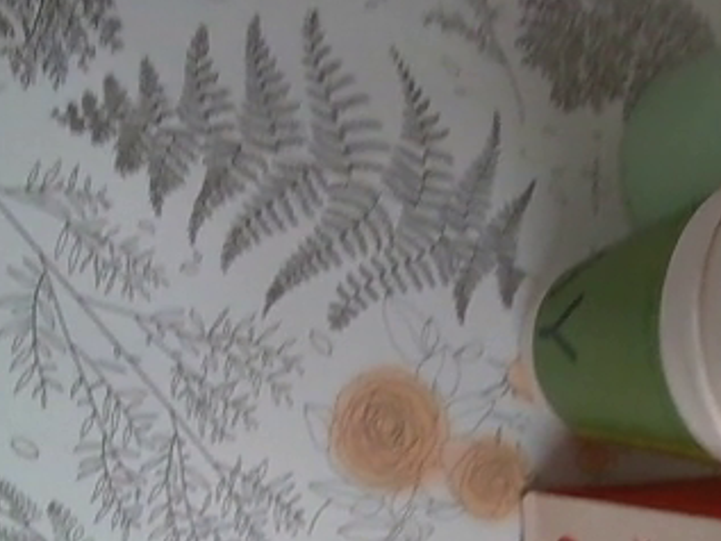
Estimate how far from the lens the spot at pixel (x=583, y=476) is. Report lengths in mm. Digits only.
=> 312
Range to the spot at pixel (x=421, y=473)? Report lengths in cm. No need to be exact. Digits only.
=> 29
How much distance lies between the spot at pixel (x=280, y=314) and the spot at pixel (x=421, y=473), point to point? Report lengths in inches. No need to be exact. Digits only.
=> 3
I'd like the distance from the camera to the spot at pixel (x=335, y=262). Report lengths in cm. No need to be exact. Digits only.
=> 29
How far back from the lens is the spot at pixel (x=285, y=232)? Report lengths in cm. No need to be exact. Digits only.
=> 29
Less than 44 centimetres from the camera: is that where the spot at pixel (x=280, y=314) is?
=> yes
